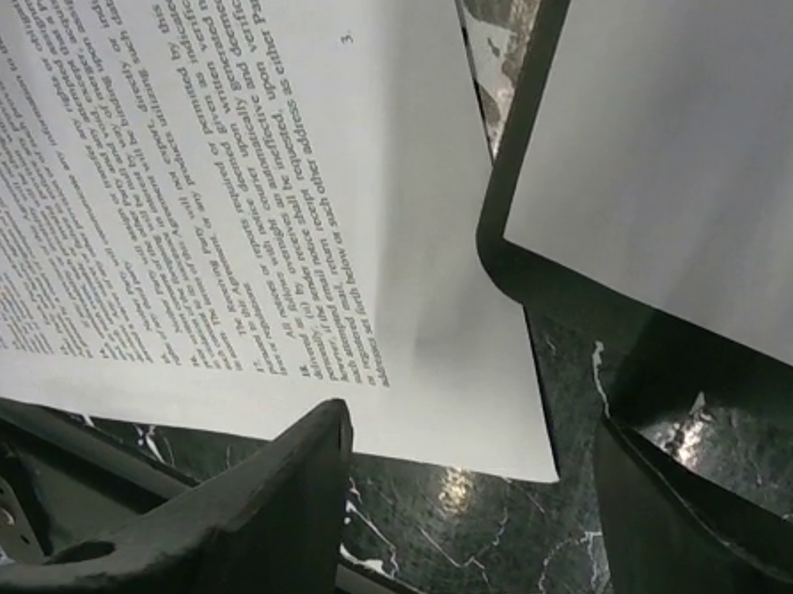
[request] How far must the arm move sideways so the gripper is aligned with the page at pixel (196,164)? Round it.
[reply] 6 cm left, roughly.
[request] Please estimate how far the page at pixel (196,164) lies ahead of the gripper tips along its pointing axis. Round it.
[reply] Close to 5 cm.
